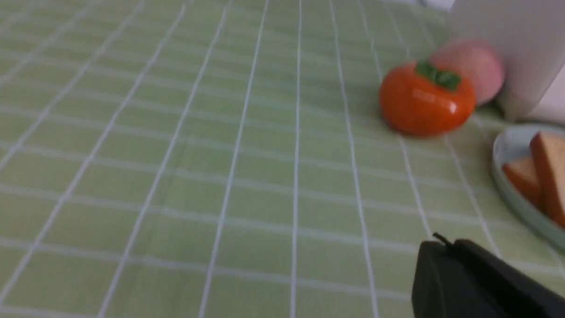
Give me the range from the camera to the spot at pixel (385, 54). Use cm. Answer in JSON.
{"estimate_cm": 52.6}
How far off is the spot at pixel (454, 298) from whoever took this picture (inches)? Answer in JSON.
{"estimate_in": 3.5}
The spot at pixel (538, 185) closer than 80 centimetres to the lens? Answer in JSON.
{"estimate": true}
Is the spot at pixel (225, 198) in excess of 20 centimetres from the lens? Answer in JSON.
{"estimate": true}
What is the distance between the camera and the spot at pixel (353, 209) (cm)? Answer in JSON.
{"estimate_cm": 29.1}
